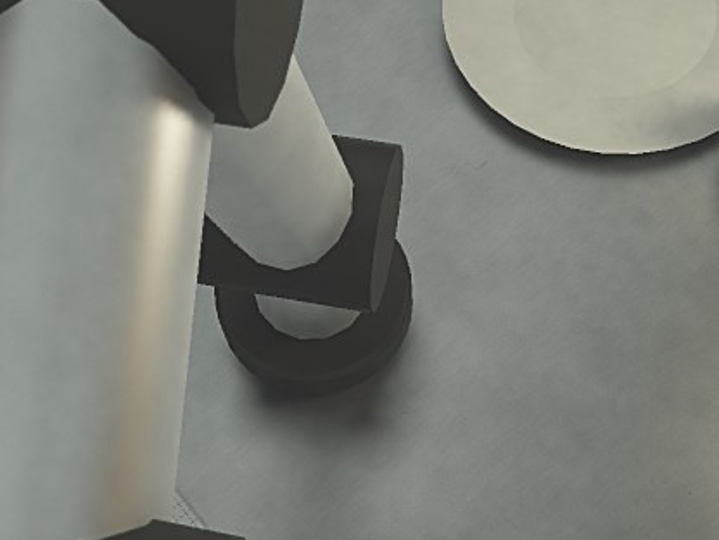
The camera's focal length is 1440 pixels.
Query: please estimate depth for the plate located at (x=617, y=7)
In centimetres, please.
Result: Approximately 112.7 centimeters
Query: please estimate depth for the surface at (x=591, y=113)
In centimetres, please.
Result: Approximately 108.2 centimeters
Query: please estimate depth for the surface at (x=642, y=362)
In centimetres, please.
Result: Approximately 101.1 centimeters
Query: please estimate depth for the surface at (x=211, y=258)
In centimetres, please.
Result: Approximately 87.5 centimeters
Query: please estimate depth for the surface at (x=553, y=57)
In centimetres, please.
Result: Approximately 111.1 centimeters
